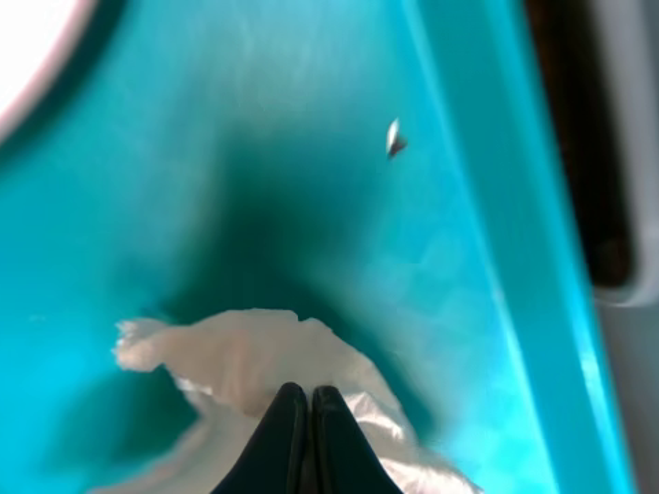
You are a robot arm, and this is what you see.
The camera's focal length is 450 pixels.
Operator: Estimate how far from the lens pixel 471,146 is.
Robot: ~4.8 inches
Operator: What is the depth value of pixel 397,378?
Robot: ~5.4 inches
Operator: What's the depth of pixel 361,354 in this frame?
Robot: ~5.2 inches
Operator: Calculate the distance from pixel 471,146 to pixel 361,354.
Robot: ~2.6 inches
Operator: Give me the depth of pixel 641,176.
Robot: ~5.2 inches
